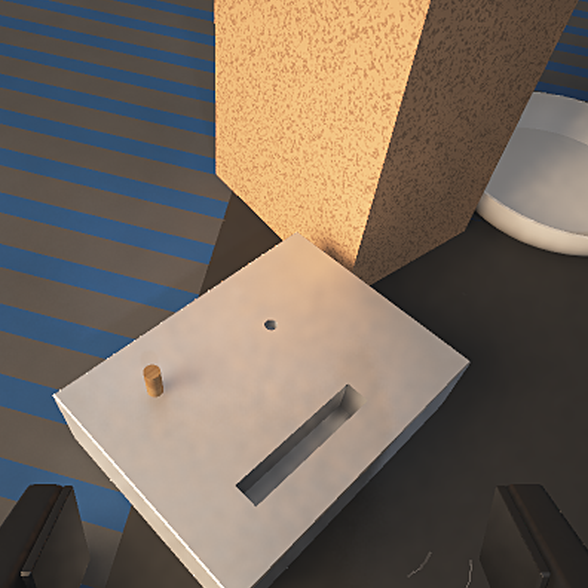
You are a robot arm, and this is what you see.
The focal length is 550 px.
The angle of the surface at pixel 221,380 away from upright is 90 degrees.
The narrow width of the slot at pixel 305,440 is 0.01 metres.
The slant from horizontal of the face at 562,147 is 0 degrees.
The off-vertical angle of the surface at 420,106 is 0 degrees.
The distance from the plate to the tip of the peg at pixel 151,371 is 0.01 metres.
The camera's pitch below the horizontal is 49 degrees.
